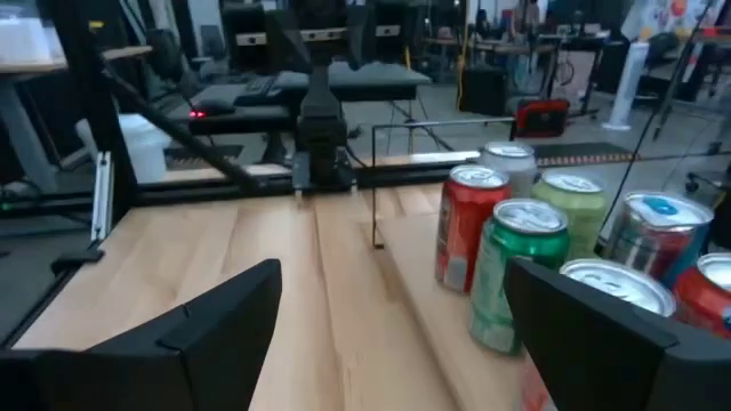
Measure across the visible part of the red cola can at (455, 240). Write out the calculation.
True size ≈ 12.8 cm
Endpoints: (438, 281), (486, 167)
Apparent size = √((486 − 438)² + (281 − 167)²) = 124 px
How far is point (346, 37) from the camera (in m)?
0.39
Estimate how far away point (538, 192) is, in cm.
34.9
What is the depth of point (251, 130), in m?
1.07
